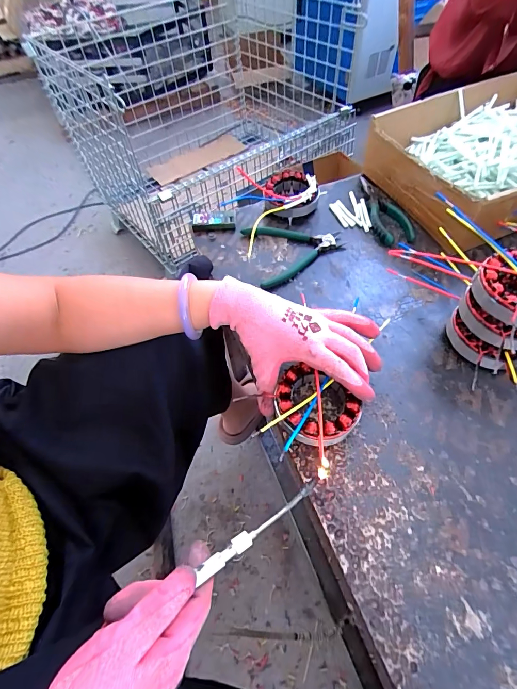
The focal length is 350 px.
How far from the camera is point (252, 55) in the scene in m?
1.402

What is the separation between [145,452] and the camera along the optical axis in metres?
0.413

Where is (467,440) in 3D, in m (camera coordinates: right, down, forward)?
(0.210, 0.097, 0.351)

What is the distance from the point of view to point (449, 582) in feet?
0.943

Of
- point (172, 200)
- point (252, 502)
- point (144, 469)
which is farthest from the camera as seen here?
point (172, 200)

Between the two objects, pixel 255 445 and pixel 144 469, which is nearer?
pixel 144 469

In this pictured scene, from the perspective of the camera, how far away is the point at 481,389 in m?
0.380

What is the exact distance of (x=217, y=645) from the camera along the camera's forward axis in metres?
0.696

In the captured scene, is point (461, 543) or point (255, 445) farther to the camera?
point (255, 445)

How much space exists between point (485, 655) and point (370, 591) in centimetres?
8.8

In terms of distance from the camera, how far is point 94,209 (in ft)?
5.109

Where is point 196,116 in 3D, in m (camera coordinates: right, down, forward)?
(-0.276, -1.021, 1.563)

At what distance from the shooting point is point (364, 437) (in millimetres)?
357

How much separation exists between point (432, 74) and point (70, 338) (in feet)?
3.512

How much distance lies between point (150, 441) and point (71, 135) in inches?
51.09

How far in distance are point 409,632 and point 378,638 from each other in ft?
0.080

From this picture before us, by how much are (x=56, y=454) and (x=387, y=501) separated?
34.6cm

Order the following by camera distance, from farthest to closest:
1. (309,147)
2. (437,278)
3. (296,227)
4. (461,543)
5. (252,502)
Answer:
(309,147) → (252,502) → (296,227) → (437,278) → (461,543)

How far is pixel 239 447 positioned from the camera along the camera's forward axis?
916 millimetres

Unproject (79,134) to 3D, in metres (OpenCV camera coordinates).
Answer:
(-0.609, -0.716, 1.187)

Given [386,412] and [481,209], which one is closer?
[386,412]

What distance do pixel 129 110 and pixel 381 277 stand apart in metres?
1.406

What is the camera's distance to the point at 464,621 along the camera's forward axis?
27.3 centimetres
